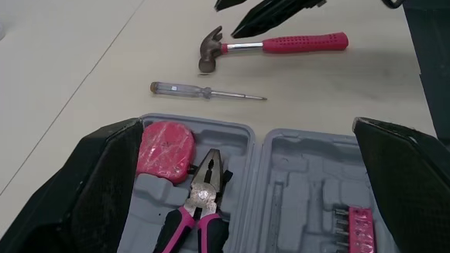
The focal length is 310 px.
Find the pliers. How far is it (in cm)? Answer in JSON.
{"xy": [200, 206], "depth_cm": 23.8}
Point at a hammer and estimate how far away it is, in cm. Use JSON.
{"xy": [212, 47], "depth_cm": 37.6}
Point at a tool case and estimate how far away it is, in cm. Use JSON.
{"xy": [293, 178], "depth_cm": 24.8}
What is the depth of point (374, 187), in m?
0.090
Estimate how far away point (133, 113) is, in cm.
33.5
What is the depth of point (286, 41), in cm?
37.0
